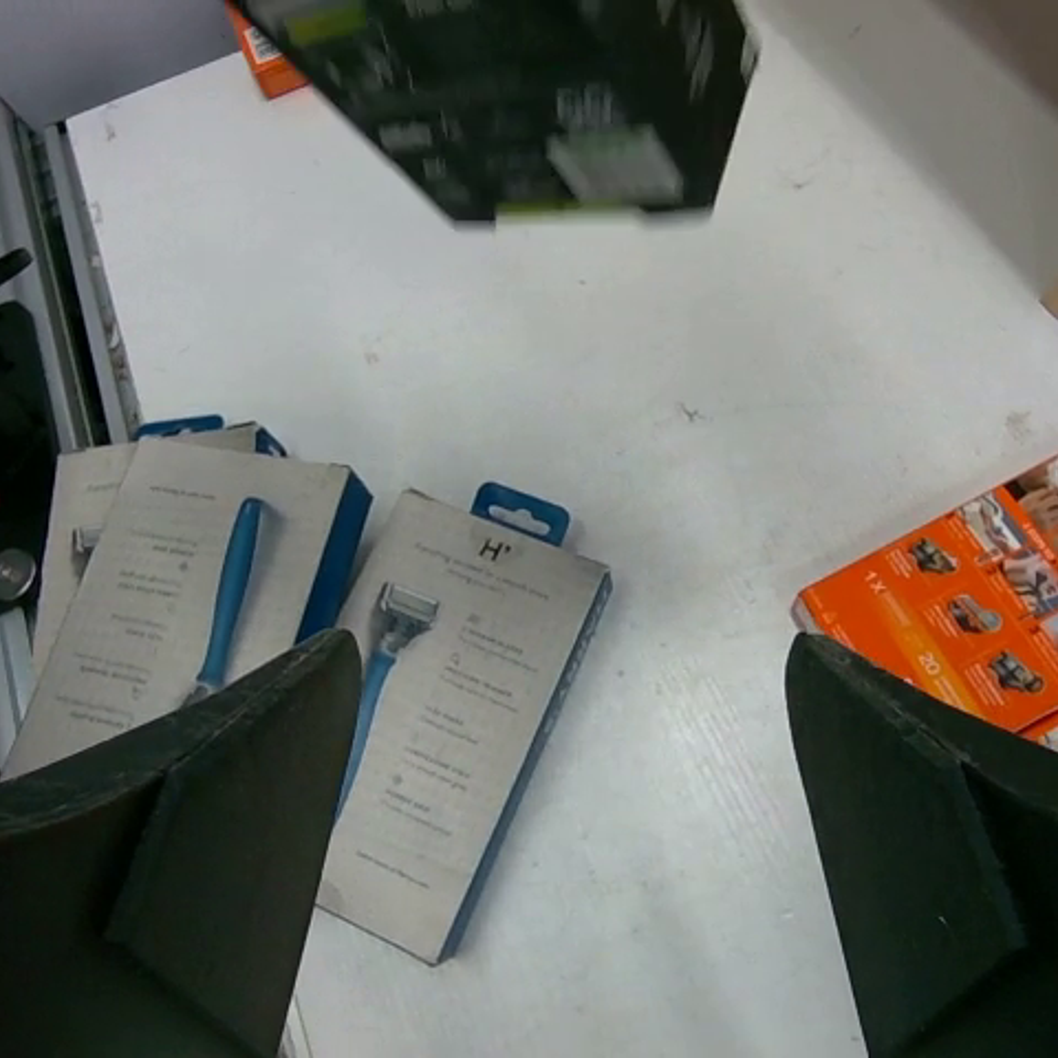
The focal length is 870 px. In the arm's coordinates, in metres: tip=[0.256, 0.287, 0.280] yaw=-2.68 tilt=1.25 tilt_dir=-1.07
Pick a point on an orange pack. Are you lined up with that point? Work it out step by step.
Orange pack: at (1015, 605)
Spot straight below the gripper: (625, 782)
Error right in the picture ~ 0.181 m
Error up in the picture ~ 0.076 m
Picture right, in the arm's axes = (cos(yaw), sin(yaw)) = (cos(-2.68), sin(-2.68)) = (-0.895, -0.445)
Picture up, in the arm's axes = (-sin(yaw), cos(yaw)) = (0.445, -0.895)
Move = error right * picture right + error up * picture up = 0.181 * (-0.895, -0.445) + 0.076 * (0.445, -0.895) = (-0.128, -0.149) m
New position = tip + move = (0.256, 0.287) + (-0.128, -0.149) = (0.128, 0.138) m
Distance to move = sqrt((-0.128)**2 + (-0.149)**2) = 0.196 m
Lined up (within 0.02 m)? 0.196 >= 0.02, so no
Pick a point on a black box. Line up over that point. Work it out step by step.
Black box: at (512, 104)
Spot straight below the gripper: (625, 782)
Error right in the picture ~ -0.015 m
Error up in the picture ~ 0.143 m
Picture right, in the arm's axes = (cos(yaw), sin(yaw)) = (cos(-2.68), sin(-2.68)) = (-0.895, -0.445)
Picture up, in the arm's axes = (-sin(yaw), cos(yaw)) = (0.445, -0.895)
Move = error right * picture right + error up * picture up = -0.015 * (-0.895, -0.445) + 0.143 * (0.445, -0.895) = (0.077, -0.121) m
New position = tip + move = (0.256, 0.287) + (0.077, -0.121) = (0.333, 0.166) m
Distance to move = sqrt(0.077**2 + (-0.121)**2) = 0.143 m
Lined up to begin with (within 0.02 m)? 0.143 >= 0.02, so no
